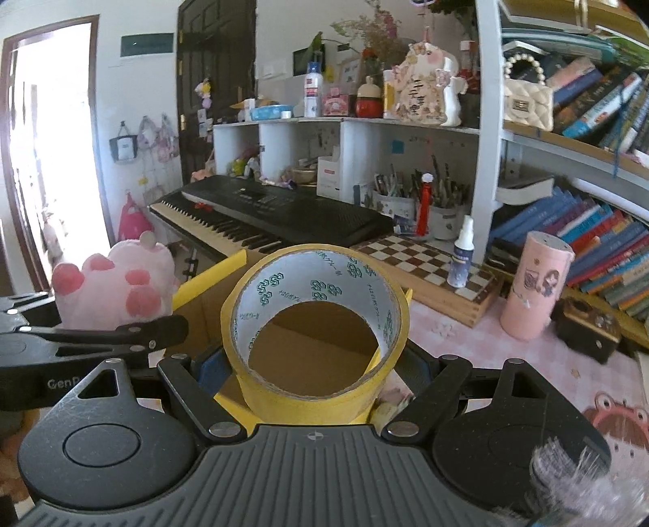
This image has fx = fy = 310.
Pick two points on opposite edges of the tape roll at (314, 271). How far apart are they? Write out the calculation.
Real span ≈ 6.9 cm
Edges: (222, 334), (407, 334)
Apparent span = 407 - 222 = 185 px
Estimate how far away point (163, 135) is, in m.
2.036
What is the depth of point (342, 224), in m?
0.694
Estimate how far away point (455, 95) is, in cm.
47.0
